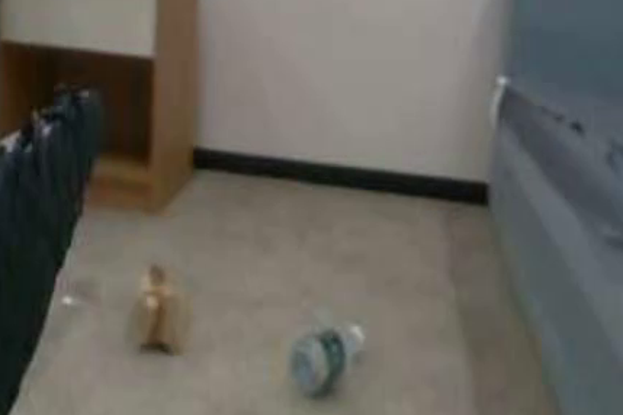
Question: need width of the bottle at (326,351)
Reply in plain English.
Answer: To fit around the bottle at (326,351), the fingers should spread 8.0cm.

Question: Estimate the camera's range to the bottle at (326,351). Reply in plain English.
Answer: The camera sees the bottle at (326,351) at a depth of 102.8cm.

